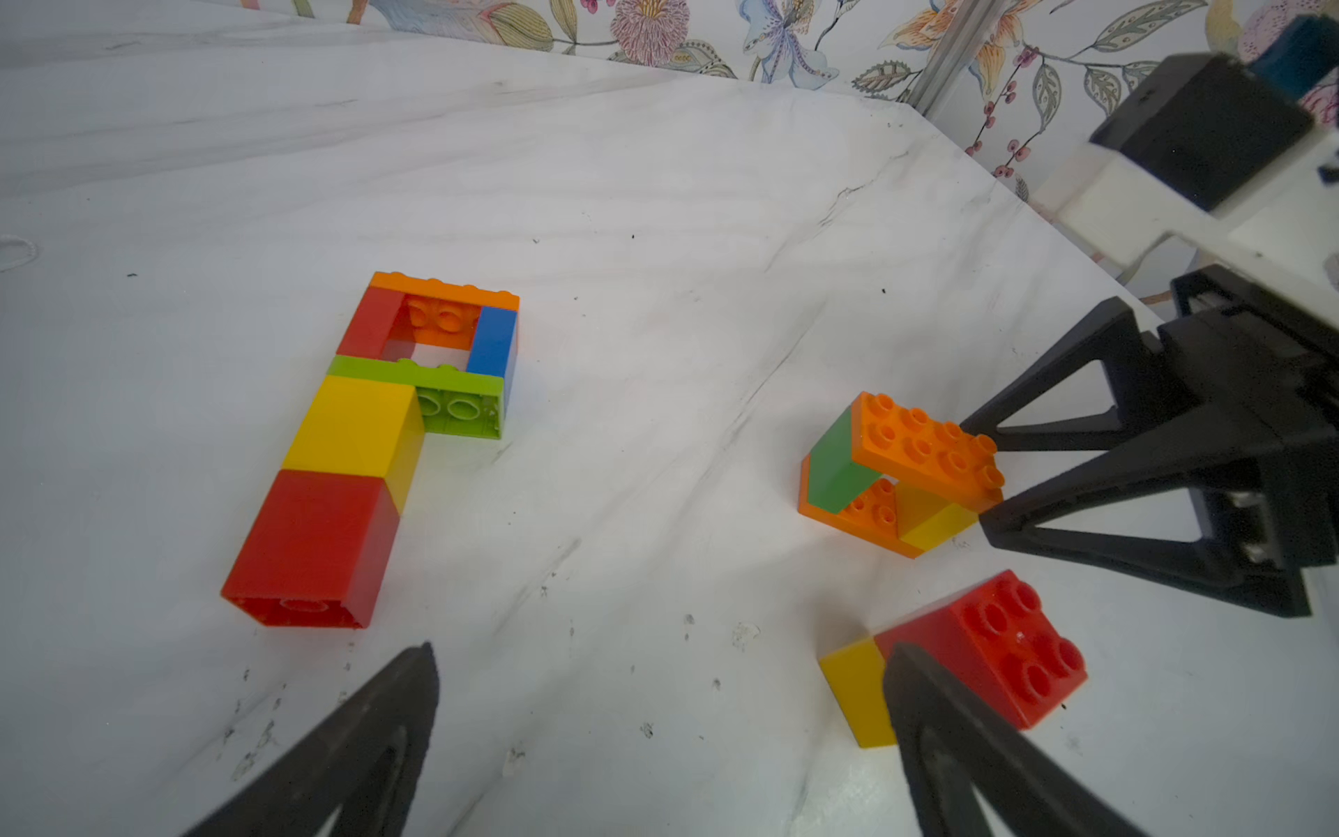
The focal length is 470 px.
If a strip of tape covers one side edge of the picture far enough to hide the yellow brick at (360,434) but not the orange brick at (913,448), which edge is it on: right or left?
=> left
If the image is cropped to the columns between its left edge and the orange brick at (913,448)'s center, is the yellow brick at (360,434)'s center inside the crop?
=> yes
